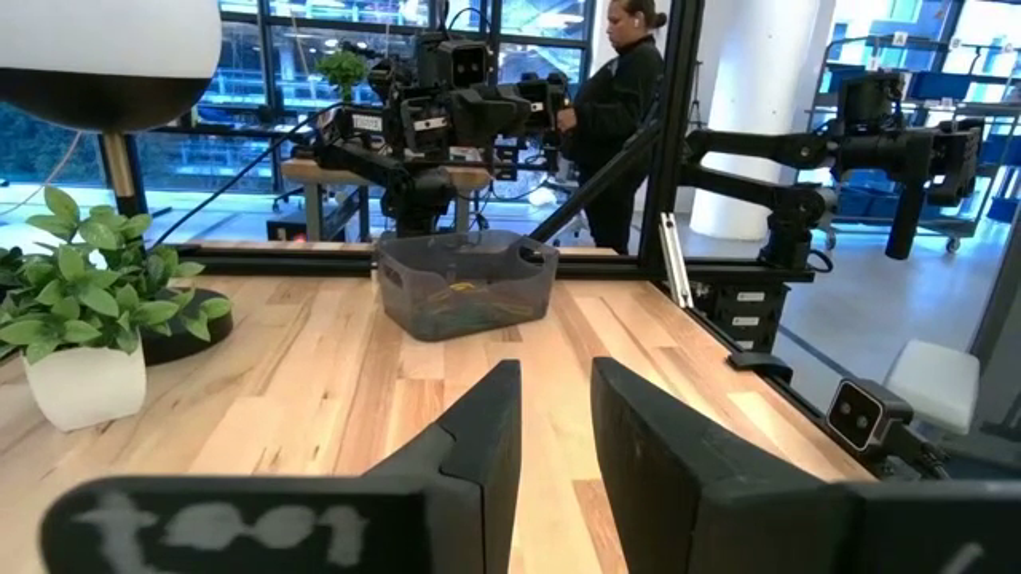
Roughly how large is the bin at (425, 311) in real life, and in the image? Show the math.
True span ≈ 20.6 cm
Edges: (379, 290), (554, 279)
Span in pixels = √((554 - 379)² + (290 - 279)²) = 175 px
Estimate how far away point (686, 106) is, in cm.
71.0
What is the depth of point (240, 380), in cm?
46.6
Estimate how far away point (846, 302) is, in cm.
320.3
